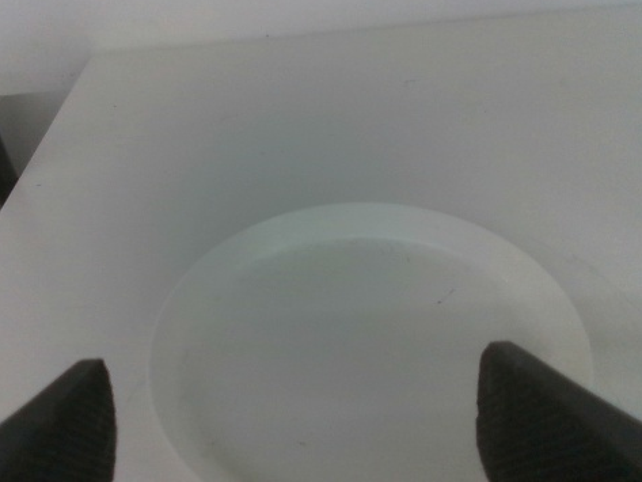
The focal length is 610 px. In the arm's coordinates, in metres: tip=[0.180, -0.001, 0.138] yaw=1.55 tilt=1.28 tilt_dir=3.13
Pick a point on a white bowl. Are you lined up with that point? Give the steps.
White bowl: pixel (373, 331)
Going straight down, the gripper lands: below the picture
Offset right in the picture ≈ 0.036 m
Offset up in the picture ≈ 0.124 m
Picture right, in the arm's axes = (cos(yaw), sin(yaw)) = (cos(1.55), sin(1.55)) = (0.021, 1.000)
Picture up, in the arm's axes = (-sin(yaw), cos(yaw)) = (-1.000, 0.021)
Move = offset right × picture right + offset up × picture up = 0.036 × (0.021, 1.000) + 0.124 × (-1.000, 0.021) = (-0.123, 0.039) m
Target = tip + move = (0.180, -0.001) + (-0.123, 0.039) = (0.057, 0.038) m
Length of the move = √((-0.123)² + 0.039²) = 0.129 m
Lined up (within 0.02 m)? 0.129 ≥ 0.02, so no
